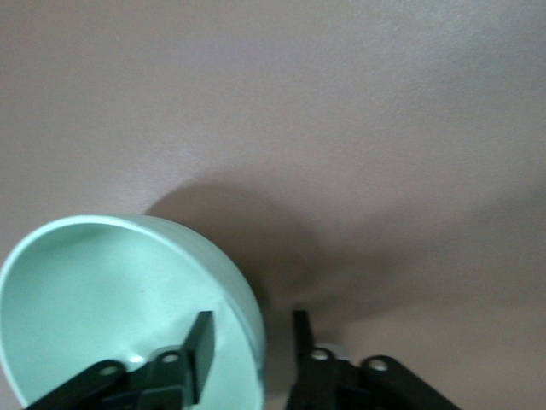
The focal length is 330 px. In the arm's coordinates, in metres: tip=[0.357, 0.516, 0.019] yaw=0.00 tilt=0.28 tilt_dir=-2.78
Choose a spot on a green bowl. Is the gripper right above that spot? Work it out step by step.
Green bowl: pixel (97, 288)
Where the gripper would land: (263, 308)
Gap right in the picture ≈ -0.081 m
Gap up in the picture ≈ 0.017 m
Picture right, in the arm's axes = (cos(yaw), sin(yaw)) = (cos(0.00), sin(0.00)) = (1.000, 0.000)
Picture up, in the arm's axes = (-sin(yaw), cos(yaw)) = (0.000, 1.000)
Move = gap right × picture right + gap up × picture up = -0.081 × (1.000, 0.000) + 0.017 × (0.000, 1.000) = (-0.081, 0.017) m
New position = tip + move = (0.357, 0.516) + (-0.081, 0.017) = (0.276, 0.533) m
Length of the move = √((-0.081)² + 0.017²) = 0.083 m
Lined up (within 0.02 m)? 0.083 ≥ 0.02, so no
